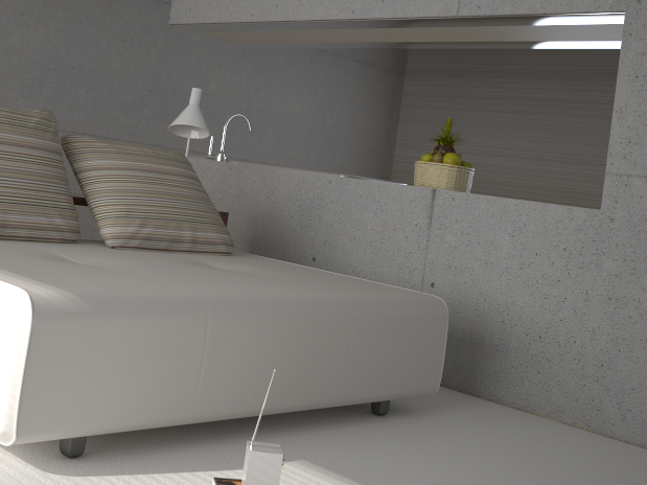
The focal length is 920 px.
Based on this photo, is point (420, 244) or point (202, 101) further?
point (202, 101)

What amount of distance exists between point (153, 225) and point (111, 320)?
1.59 metres

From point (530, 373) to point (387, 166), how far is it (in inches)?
229

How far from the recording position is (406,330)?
3.97 m

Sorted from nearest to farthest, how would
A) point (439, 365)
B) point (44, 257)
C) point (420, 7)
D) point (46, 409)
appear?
point (46, 409), point (44, 257), point (439, 365), point (420, 7)

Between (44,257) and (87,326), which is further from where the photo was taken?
(44,257)

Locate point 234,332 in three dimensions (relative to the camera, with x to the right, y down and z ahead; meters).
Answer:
(-0.31, 0.31, 3.21)

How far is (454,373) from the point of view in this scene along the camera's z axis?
16.1ft

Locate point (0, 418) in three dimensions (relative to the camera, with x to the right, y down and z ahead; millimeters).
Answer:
(-909, 493, 2632)

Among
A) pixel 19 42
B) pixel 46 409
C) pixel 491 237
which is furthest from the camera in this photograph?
pixel 19 42

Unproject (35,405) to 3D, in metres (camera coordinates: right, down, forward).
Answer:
(-0.82, 0.46, 2.66)

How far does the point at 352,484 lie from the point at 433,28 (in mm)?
3147

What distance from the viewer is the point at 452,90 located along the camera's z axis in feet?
32.3

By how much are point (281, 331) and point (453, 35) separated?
2820 mm

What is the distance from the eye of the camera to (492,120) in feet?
31.2

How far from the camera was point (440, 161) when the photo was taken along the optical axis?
17.5ft

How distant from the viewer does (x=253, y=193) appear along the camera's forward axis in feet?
19.5

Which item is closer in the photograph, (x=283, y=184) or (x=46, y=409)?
(x=46, y=409)

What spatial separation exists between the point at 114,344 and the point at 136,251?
1.48m

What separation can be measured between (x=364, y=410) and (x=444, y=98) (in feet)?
20.7

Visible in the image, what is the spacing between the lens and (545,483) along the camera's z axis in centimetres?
345

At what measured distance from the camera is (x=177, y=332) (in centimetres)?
302

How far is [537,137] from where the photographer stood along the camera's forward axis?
919cm
